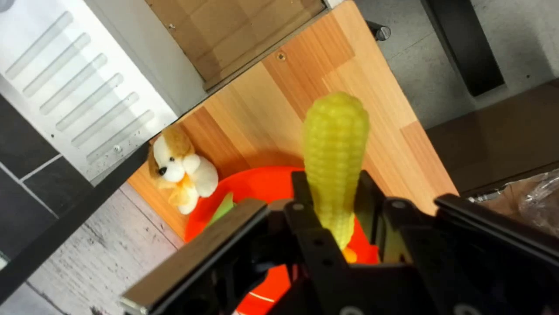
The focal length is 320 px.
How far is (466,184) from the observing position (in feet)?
1.752

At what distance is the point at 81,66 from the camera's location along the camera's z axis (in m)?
0.260

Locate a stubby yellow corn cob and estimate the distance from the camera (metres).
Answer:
(336, 139), 0.139 metres

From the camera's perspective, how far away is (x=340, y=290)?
7.4cm

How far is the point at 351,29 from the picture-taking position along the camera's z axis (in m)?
0.225

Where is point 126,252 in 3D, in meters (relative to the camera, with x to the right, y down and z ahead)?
(-0.129, 0.080, 0.271)

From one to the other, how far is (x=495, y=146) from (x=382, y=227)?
1.979 ft

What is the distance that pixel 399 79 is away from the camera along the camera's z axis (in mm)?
813

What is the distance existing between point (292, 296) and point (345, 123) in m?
0.077

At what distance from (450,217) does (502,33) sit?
834 mm

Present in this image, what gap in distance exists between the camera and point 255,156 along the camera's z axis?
278 millimetres

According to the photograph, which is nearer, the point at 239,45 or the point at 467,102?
the point at 239,45

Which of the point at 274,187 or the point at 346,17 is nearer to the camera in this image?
the point at 346,17

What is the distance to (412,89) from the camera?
2.691 ft

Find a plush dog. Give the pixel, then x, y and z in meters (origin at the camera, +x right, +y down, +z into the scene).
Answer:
(174, 169), at (-0.082, 0.009, 0.253)

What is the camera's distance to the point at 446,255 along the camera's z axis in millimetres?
91

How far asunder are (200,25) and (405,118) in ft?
0.727

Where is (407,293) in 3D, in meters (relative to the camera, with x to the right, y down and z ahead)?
(0.034, 0.036, 0.085)

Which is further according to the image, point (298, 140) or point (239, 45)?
point (239, 45)
